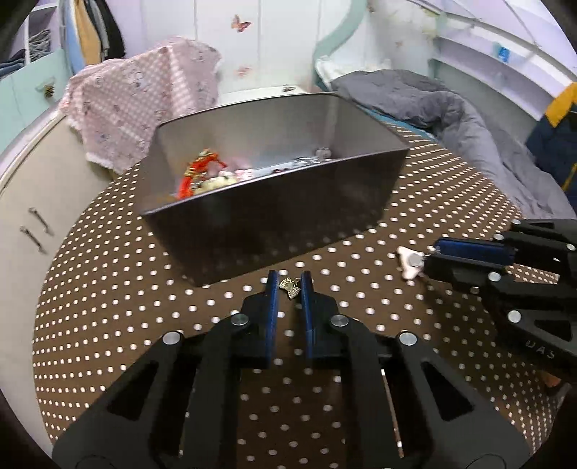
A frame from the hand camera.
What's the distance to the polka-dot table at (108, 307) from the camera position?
10.8 cm, roughly.
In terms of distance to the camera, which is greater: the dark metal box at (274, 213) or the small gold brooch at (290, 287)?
The small gold brooch is farther.
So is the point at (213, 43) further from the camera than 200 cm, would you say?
no
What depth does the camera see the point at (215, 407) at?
About 3.9 cm.
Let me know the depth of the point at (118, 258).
That's 13.3 cm.
